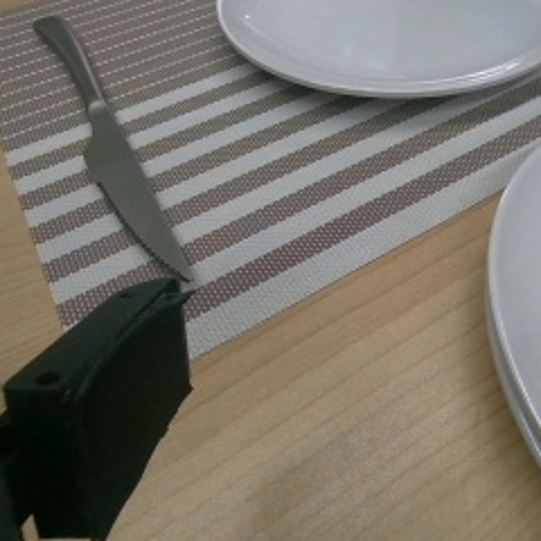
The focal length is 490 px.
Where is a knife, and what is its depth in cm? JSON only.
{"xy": [116, 170], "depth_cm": 21.3}
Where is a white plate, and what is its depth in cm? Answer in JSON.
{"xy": [364, 48], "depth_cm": 26.2}
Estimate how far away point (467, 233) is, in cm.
19.2
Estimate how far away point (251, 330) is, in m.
0.169
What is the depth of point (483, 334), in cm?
16.6
